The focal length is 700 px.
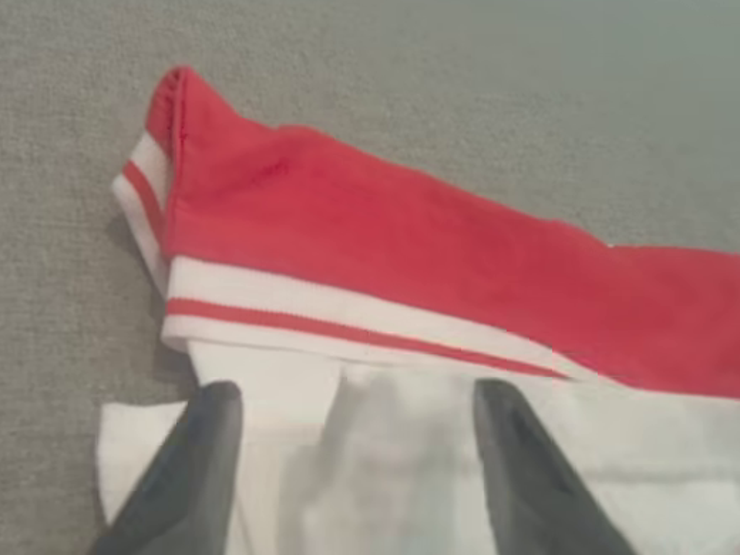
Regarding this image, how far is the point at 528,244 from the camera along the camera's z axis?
20.9cm

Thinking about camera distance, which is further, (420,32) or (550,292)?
(420,32)

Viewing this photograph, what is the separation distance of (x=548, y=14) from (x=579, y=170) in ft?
1.83

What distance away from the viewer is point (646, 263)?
0.769ft

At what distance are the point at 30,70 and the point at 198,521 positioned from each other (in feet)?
0.54

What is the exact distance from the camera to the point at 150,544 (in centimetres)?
7.4

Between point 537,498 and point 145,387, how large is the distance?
9.5 centimetres

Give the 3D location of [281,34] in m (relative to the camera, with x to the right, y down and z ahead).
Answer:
(-0.033, -0.090, 0.267)

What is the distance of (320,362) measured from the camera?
0.16 meters

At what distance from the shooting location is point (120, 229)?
6.79 inches

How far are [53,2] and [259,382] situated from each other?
15.5cm

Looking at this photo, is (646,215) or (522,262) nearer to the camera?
(522,262)

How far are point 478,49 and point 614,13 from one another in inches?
21.61

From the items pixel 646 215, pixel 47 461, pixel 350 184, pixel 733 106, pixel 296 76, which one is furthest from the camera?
pixel 733 106

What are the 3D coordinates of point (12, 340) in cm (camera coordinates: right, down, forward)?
(-7.4, 1.3, 14.3)

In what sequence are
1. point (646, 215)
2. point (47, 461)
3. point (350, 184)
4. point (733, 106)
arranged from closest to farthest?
point (47, 461) < point (350, 184) < point (646, 215) < point (733, 106)

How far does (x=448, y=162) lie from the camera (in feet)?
0.83

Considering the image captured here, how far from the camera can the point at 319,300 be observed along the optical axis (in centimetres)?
16.4

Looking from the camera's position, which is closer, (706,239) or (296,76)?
(296,76)

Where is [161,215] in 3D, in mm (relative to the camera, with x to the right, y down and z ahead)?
(-47, -14, 160)

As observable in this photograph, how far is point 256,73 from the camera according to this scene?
0.24 metres

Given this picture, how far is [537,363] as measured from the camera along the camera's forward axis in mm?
187

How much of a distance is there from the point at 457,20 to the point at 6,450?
29.5 centimetres
